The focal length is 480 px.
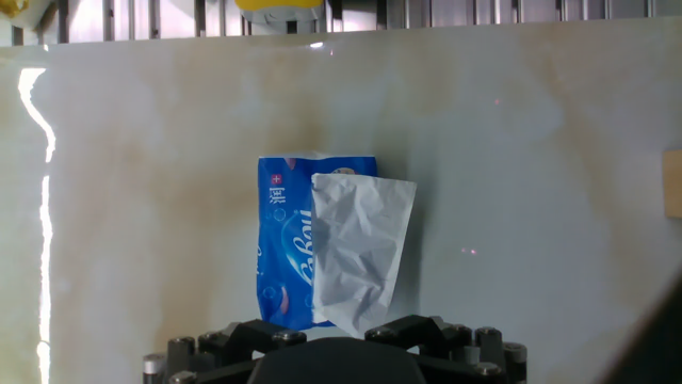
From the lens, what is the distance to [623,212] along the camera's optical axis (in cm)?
43.2

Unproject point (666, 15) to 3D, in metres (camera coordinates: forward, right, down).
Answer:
(0.434, 0.291, -0.155)

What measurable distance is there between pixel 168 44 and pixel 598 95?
38.3cm

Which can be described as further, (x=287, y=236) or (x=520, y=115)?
(x=520, y=115)

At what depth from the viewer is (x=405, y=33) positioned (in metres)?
0.43

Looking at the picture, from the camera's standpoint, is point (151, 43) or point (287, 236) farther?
point (151, 43)

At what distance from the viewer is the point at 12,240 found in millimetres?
421

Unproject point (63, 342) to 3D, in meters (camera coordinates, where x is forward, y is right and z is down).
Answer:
(0.421, -0.244, 0.135)

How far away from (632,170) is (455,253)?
0.17 m

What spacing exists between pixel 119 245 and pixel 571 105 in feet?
1.37

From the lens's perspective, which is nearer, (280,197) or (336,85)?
(280,197)

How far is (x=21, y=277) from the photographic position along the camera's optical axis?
16.58 inches

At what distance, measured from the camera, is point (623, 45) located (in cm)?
43.2

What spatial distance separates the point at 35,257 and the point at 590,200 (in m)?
0.49

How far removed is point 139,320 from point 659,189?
47.5 centimetres

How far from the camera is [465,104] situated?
0.43 metres

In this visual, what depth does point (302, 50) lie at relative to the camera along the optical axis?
0.43 m

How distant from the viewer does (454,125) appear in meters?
0.43

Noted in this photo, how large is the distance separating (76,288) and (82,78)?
7.21 inches

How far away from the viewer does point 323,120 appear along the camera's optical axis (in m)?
0.43

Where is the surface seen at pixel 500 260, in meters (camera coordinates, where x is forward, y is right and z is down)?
(0.429, 0.139, 0.065)
